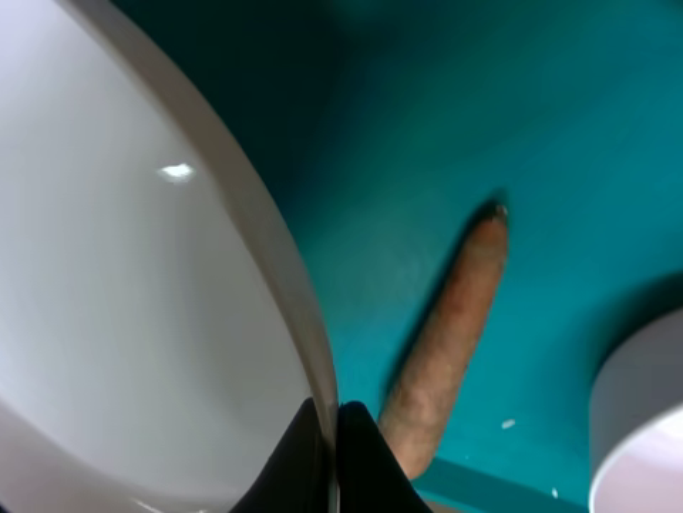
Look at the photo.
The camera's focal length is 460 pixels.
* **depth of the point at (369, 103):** 145 mm
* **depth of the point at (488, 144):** 145 mm
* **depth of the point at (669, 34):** 122 mm
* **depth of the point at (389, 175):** 157 mm
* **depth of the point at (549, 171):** 146 mm
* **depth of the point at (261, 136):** 157 mm
